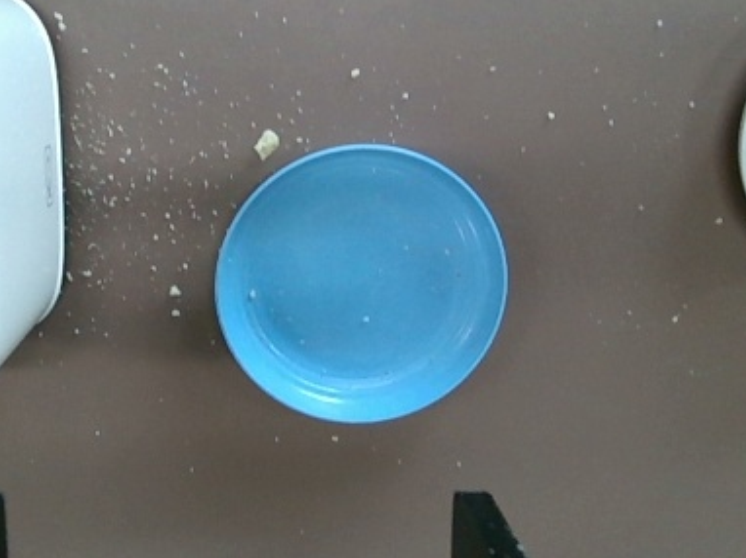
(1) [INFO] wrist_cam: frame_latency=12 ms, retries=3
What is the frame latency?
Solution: The frame latency is 12 ms.
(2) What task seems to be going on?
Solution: Possibly clearing or cleaning a crumb-covered table
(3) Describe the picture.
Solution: A round blue plate sits on a brown surface scattered with pale crumbs, with a white object at the left edge and dark gripper tips at the bottom.
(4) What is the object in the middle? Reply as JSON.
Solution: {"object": "blue plate"}
(5) What lateral offset do the fingertips have to make up to be aligned with the blue plate at (364, 283)? Reply in plain English.
Solution: Around 0.068 m to the right.
